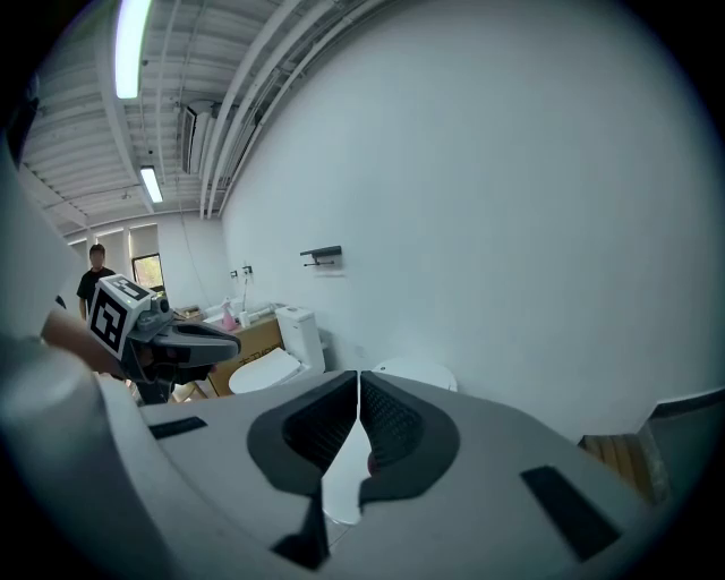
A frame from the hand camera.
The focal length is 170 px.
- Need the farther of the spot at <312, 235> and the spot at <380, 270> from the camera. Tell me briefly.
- the spot at <312, 235>
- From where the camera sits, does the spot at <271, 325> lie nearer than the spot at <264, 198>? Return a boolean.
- true
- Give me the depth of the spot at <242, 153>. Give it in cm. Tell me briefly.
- Looks like 162.6 cm.
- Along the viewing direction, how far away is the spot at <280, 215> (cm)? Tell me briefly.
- 131.9 cm, roughly.
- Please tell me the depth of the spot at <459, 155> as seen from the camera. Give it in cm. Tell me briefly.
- I'd say 47.5 cm.
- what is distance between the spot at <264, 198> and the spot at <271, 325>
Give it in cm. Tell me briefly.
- ~127.2 cm
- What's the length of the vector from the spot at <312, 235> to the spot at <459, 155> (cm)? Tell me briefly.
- They're about 92.6 cm apart.
